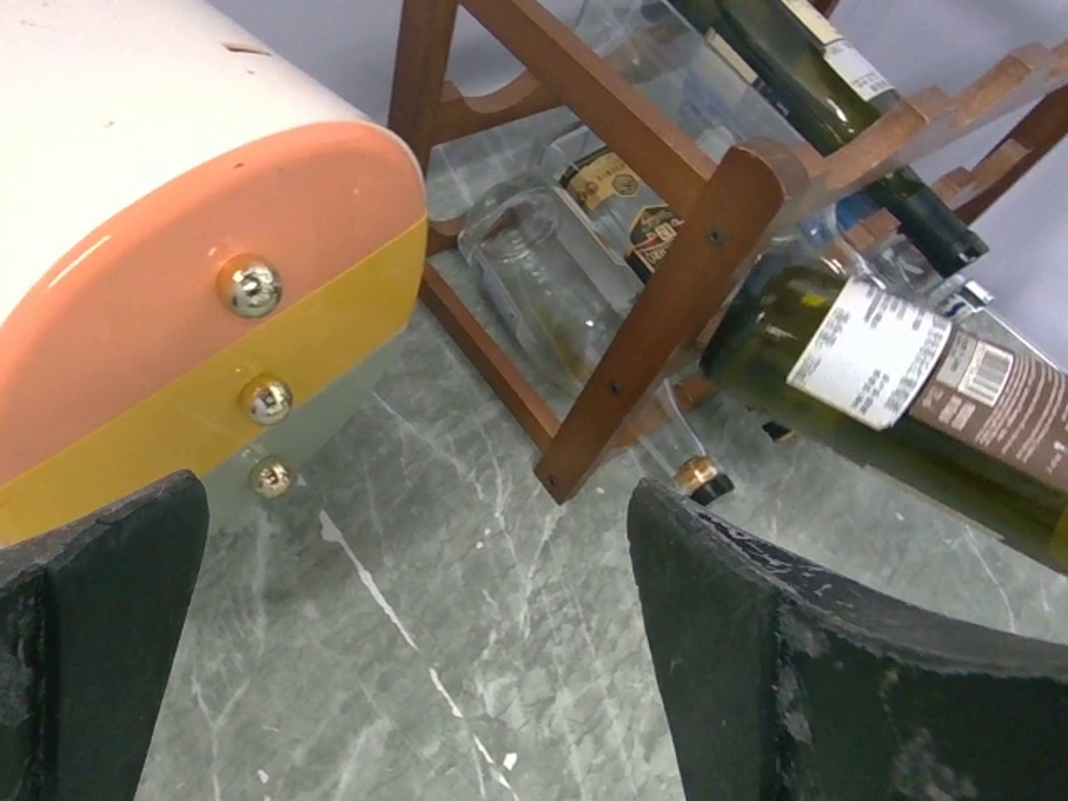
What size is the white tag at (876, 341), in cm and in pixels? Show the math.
Physical size: about 5.3 cm
Endpoints: (841, 410), (899, 298)
Size in the image = sqrt((899 - 841)^2 + (410 - 298)^2) = 126 px
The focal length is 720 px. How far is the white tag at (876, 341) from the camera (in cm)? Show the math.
Distance from the camera = focal length * physical size / size in the image = 720 * 5.3 / 126 = 30.3 cm
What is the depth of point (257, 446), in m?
0.359
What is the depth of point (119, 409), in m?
0.256
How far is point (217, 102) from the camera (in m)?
0.243
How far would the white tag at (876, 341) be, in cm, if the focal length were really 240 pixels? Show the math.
Distance from the camera = focal length * physical size / size in the image = 240 * 5.3 / 126 = 10.1 cm
